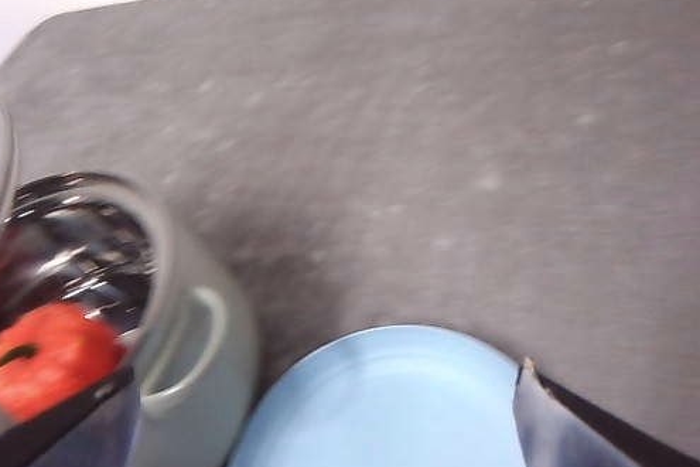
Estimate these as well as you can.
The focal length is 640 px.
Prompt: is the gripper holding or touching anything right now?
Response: the jaws are wide open and don't seem to be gripping anything, though it's hard to tell if the left one is touching the red-orange item.

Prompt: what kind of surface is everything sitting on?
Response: a gray, speckled tabletop-like surface

Prompt: How far apart are the jaw tips and the orange-red pumpkin located at [45, 354]?
Response: Approx. 307 millimetres.

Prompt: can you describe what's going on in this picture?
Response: a pale green pot with a shiny dark inside sits on the left, with a red-orange pepper-like item at its opening. a light blue plate is at the bottom between the two gripper jaws. the shot is a bit blurry, and most of the gray surface is bare.

